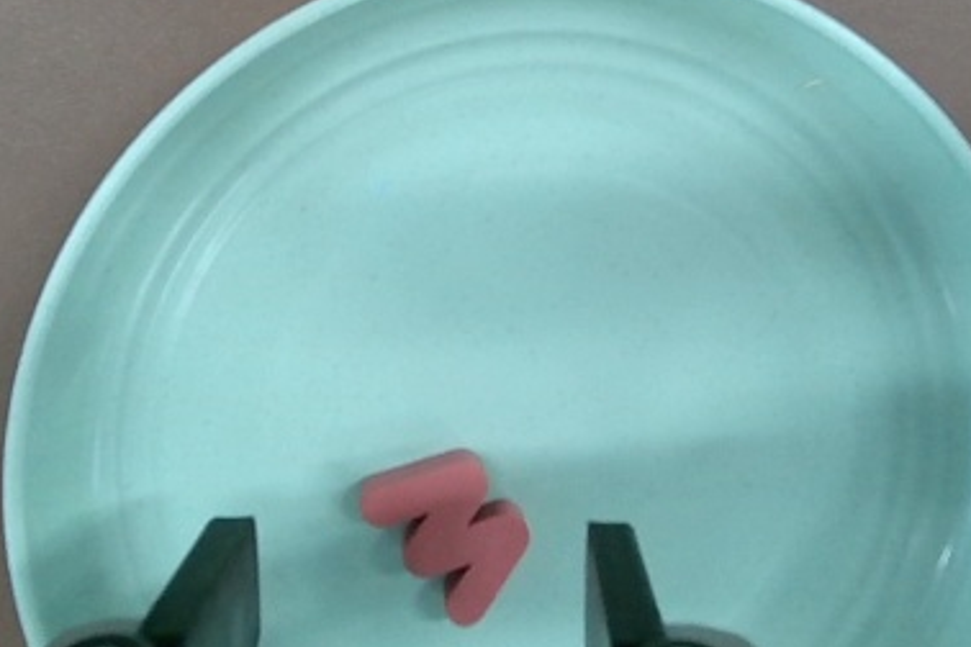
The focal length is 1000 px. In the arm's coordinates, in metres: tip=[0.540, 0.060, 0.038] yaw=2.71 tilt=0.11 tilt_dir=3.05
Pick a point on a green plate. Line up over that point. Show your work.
Green plate: at (563, 186)
Spot straight below the gripper: (418, 502)
Offset right in the picture ≈ 0.031 m
Offset up in the picture ≈ 0.063 m
Picture right, in the arm's axes = (cos(yaw), sin(yaw)) = (cos(2.71), sin(2.71)) = (-0.908, 0.418)
Picture up, in the arm's axes = (-sin(yaw), cos(yaw)) = (-0.418, -0.908)
Move = offset right * picture right + offset up * picture up = 0.031 * (-0.908, 0.418) + 0.063 * (-0.418, -0.908) = (-0.054, -0.044) m
Goal = tip + move = (0.540, 0.060) + (-0.054, -0.044) = (0.486, 0.016) m
Length of the move = sqrt((-0.054)^2 + (-0.044)^2) = 0.070 m
Lined up already (within 0.02 m)? 0.070 >= 0.02, so no
